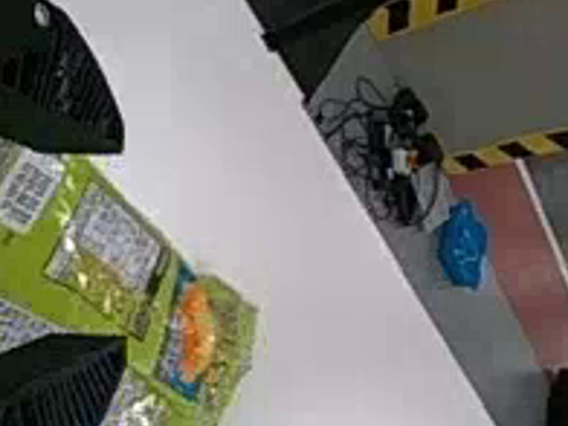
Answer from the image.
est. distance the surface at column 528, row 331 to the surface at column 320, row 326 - 9.3 ft
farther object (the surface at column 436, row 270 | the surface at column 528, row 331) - the surface at column 528, row 331
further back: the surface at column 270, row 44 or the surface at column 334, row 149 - the surface at column 334, row 149
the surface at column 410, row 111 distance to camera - 7.4 ft
